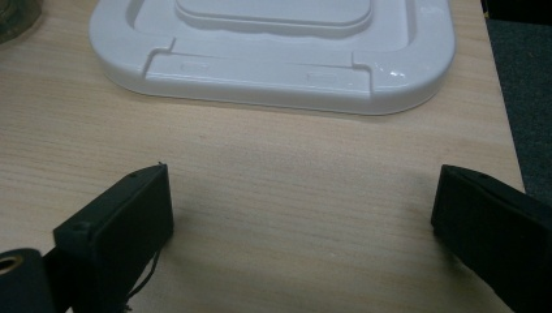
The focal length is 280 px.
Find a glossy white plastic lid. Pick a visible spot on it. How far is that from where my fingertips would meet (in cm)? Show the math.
Where the fingertips would meet: at (297, 172), depth ≈ 11.2 cm
Glossy white plastic lid: at (345, 55), depth ≈ 12.3 cm
Forward = object depth − fingertip depth = 12.3 − 11.2 = 1.1 cm
Right of the fingertips ≈ 2.2 cm
Down from the fingertips ≈ -5.0 cm
Distance = √(forward² + right² + down²) = √(1.1² + 2.2² + (-5.0)²) = 5.6 cm
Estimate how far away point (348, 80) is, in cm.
11.5
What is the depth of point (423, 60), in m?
0.117
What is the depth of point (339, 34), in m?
0.132
